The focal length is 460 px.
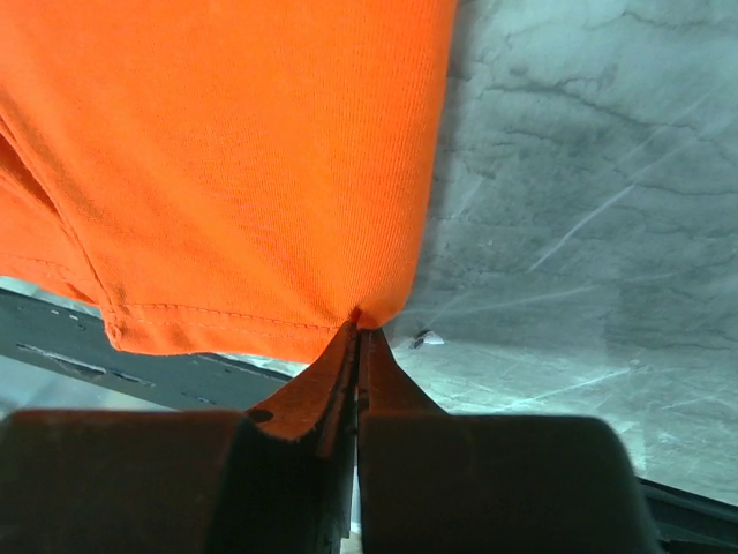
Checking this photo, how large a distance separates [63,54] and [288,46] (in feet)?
0.160

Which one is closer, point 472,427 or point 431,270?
point 472,427

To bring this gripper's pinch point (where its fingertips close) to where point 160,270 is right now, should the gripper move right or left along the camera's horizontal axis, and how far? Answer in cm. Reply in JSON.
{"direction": "left", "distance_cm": 6.1}

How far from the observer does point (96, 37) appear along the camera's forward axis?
0.083 m

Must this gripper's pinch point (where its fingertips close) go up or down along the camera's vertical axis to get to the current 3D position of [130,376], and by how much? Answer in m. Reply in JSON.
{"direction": "down", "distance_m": 0.045}

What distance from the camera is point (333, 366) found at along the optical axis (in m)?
0.103

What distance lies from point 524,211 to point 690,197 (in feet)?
0.094

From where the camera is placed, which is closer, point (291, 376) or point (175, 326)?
point (175, 326)

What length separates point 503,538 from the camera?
0.094 feet

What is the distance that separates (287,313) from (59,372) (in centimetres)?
28.2

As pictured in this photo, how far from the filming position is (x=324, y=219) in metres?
0.104

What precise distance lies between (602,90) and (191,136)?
7.9 cm

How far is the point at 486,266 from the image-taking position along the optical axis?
11.0 cm

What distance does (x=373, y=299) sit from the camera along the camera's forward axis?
122 mm

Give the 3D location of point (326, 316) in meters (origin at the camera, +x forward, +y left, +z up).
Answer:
(0.135, 0.015, -0.012)

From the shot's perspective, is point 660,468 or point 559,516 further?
point 660,468

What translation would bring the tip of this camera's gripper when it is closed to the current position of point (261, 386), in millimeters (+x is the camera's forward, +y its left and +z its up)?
(82, 54, -38)

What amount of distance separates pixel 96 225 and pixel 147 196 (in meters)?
0.025

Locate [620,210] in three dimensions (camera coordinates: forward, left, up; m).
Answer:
(0.086, -0.046, 0.012)

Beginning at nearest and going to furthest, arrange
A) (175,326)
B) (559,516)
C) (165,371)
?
(559,516), (175,326), (165,371)

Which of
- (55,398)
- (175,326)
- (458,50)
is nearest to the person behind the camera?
(458,50)

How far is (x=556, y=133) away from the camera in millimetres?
77

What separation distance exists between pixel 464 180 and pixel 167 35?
0.060 m

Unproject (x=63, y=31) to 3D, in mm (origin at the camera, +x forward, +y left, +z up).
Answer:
(84, 59, 45)

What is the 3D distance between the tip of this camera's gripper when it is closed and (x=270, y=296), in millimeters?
33

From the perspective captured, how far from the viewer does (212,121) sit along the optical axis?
0.302ft

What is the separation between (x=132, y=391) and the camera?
12.12 inches
